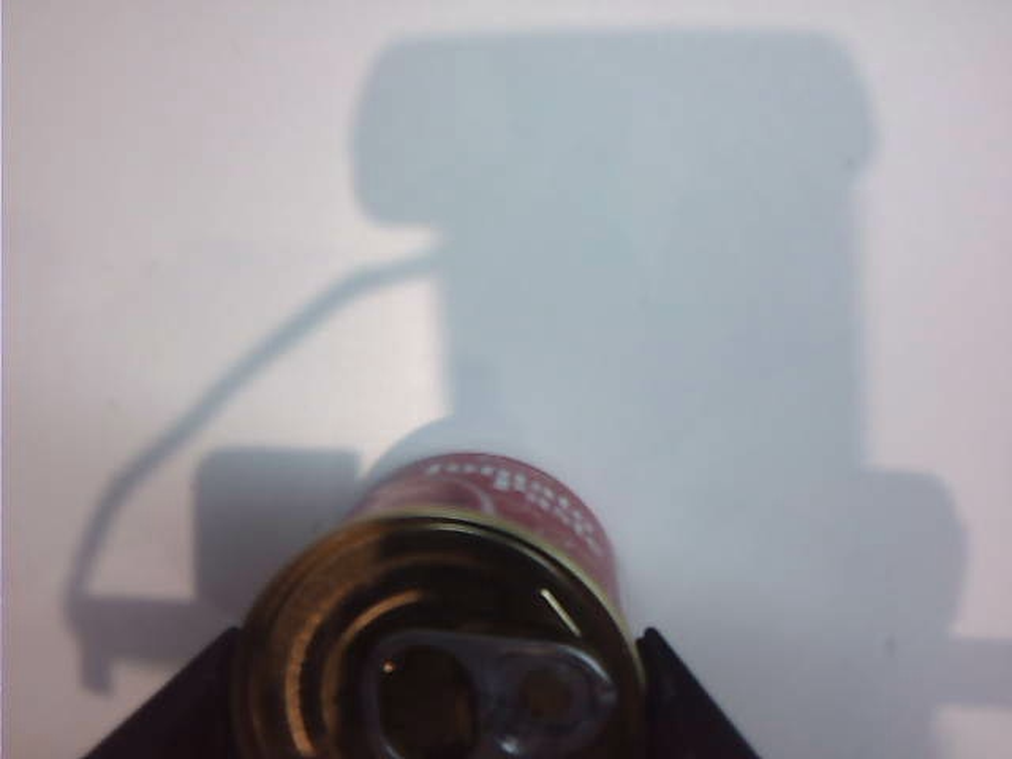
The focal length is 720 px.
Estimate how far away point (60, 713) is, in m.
0.143
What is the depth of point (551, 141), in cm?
12.1
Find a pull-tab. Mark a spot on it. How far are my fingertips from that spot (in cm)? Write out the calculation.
Where the fingertips would meet: pixel (447, 657), depth: about 9.6 cm
Pull-tab: pixel (448, 694), depth: about 9.5 cm
Ahead = object depth - fingertip depth = 9.5 - 9.6 = -0.1 cm
Right of the fingertips: about 0.0 cm
Down from the fingertips: about 0.4 cm
Straight-line distance = sqrt(ahead^2 + right^2 + down^2) = sqrt((-0.1)^2 + 0.0^2 + 0.4^2) = 0.4 cm
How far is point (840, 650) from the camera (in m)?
0.130
